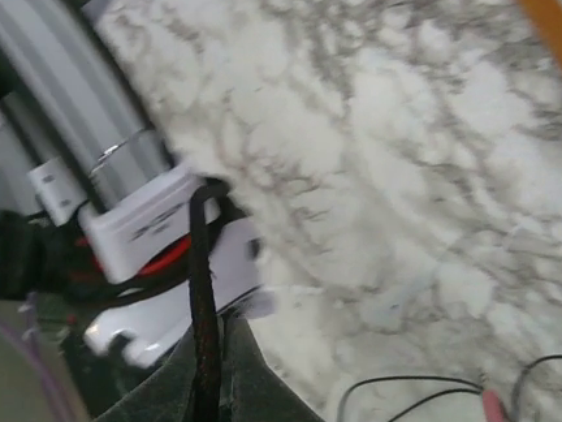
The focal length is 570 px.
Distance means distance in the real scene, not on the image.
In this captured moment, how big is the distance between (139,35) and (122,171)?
1.681 feet

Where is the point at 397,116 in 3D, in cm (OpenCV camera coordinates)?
(9.0, -7.3, 45.3)

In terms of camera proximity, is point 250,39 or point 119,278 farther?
point 250,39

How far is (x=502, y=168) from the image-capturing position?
40.2cm

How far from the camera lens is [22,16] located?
0.188 meters

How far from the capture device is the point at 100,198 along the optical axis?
0.186m

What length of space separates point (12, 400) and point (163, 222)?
59.9cm

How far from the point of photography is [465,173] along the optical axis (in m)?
0.415

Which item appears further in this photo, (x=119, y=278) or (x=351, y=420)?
(x=351, y=420)

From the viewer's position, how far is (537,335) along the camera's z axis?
36.8 cm

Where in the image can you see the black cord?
[204,289]

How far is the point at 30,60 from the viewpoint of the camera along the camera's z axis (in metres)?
0.182

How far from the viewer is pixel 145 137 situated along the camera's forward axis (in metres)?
0.192

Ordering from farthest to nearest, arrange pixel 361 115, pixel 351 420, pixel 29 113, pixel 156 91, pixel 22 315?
pixel 22 315
pixel 156 91
pixel 361 115
pixel 351 420
pixel 29 113

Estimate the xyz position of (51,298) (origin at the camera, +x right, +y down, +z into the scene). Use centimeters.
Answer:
(-27.6, 10.5, 65.6)

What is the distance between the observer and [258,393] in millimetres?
88

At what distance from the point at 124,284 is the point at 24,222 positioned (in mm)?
397

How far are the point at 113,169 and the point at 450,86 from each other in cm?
31.6
